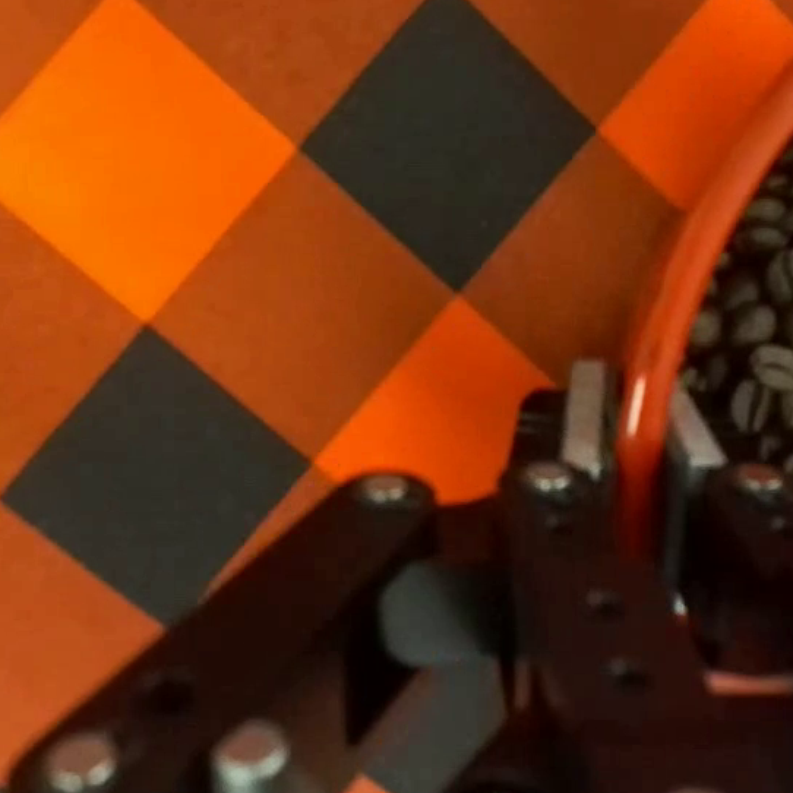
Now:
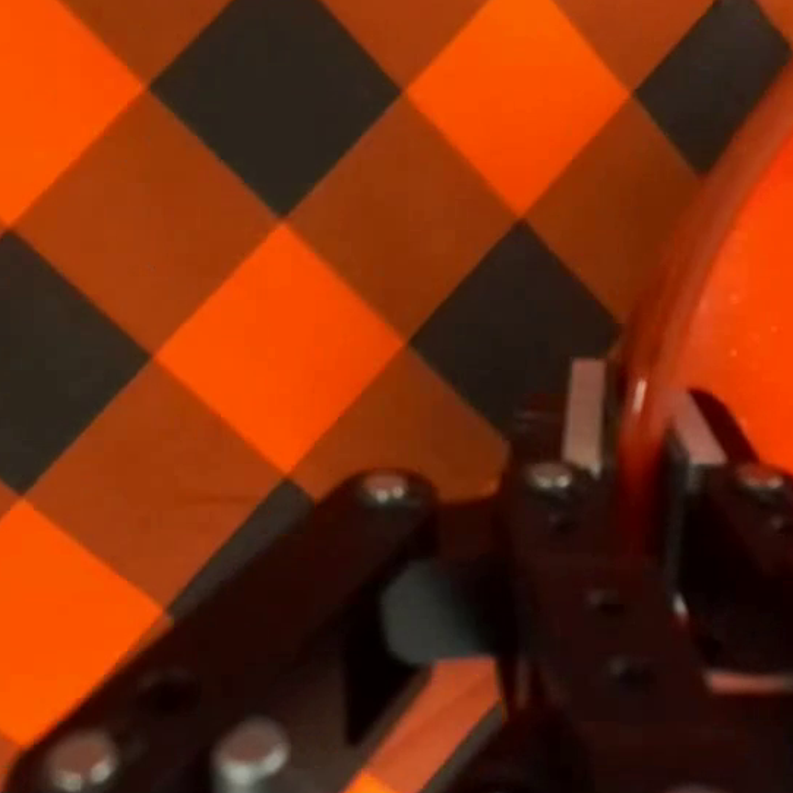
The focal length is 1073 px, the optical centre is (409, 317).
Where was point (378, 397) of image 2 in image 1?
hidden
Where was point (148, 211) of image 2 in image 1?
[305, 292]
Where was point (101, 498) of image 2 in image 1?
hidden
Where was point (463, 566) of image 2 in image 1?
on the gripper
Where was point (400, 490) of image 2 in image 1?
on the gripper
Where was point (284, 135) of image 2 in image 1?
[459, 190]
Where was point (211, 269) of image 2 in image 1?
[380, 355]
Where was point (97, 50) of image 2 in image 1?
[237, 107]
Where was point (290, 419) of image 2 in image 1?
hidden
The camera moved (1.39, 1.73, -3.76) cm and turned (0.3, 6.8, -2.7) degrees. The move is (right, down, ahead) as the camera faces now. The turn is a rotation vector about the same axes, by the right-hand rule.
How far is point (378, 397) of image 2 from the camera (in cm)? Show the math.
Same point in image 1: hidden, so can't triangulate
Estimated depth ≈ 24.2 cm
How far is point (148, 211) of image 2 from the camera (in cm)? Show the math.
Same point in image 1: (305, 292)
Lens distortion: small
With the camera's turn undone = (305, 292) rotated by (-0.3, -6.8, 2.7) degrees = (176, 289)
Parallax in y = 289 − 211 = 78 px
Pixels from centre = 289 − 317 = -28 px
Depth = (focal length × move down − pixels from centre × move ahead) / parallax = (1073 × 1.73 − (-28) × (-3.76)) / 78 = (1856.29 − 105.28) / 78 = 1751.01 / 78 = 22.4 cm
